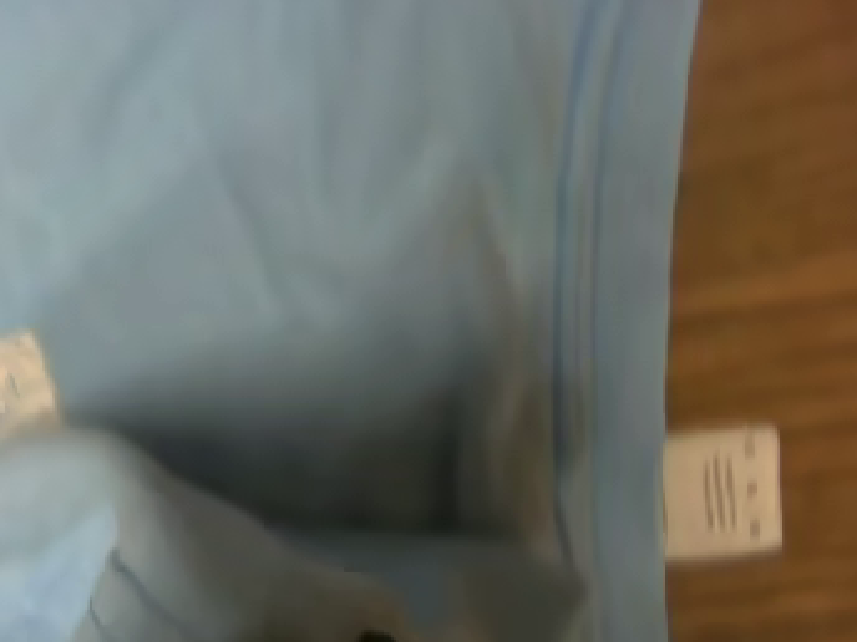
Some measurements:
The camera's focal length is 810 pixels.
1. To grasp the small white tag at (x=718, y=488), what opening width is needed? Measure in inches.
0.9 in
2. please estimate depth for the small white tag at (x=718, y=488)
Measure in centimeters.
16.6 cm
